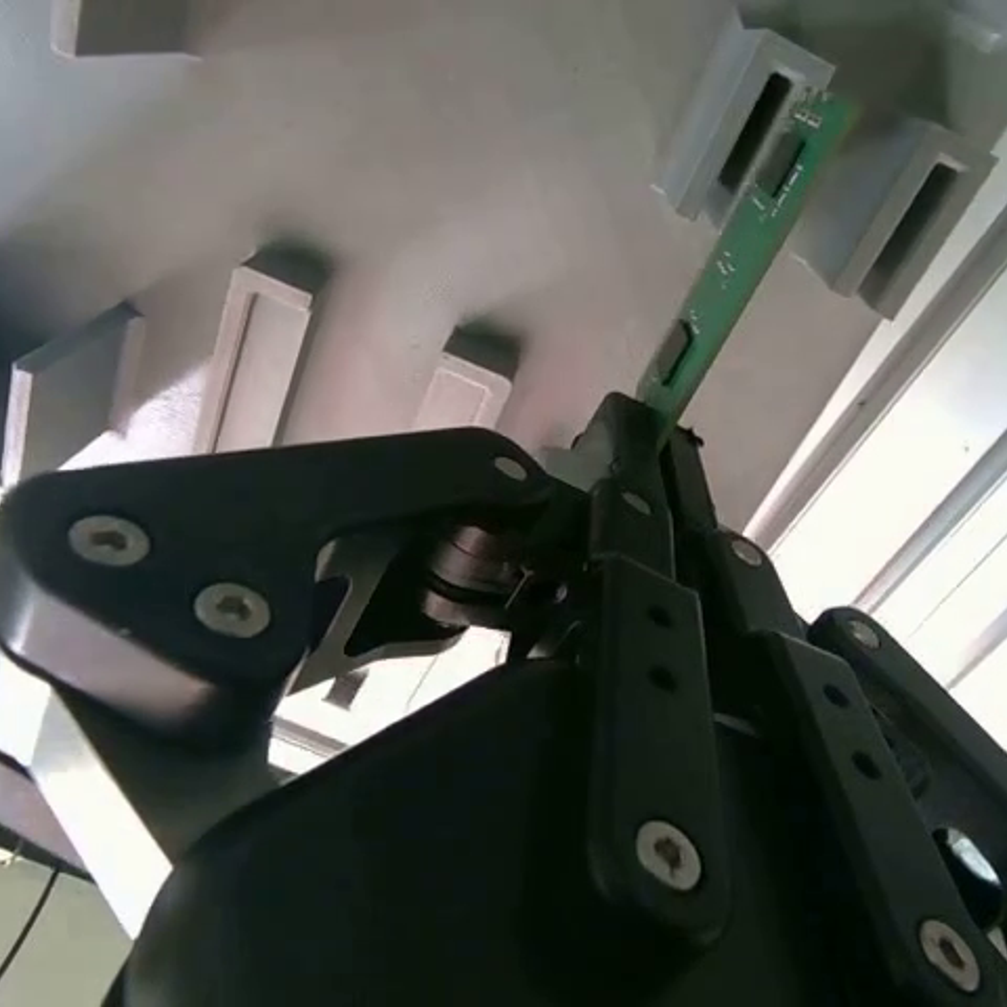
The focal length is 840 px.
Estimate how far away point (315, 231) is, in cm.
18.5
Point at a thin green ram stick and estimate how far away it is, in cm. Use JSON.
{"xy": [762, 219], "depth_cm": 15.5}
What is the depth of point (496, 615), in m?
0.115
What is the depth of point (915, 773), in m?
0.106
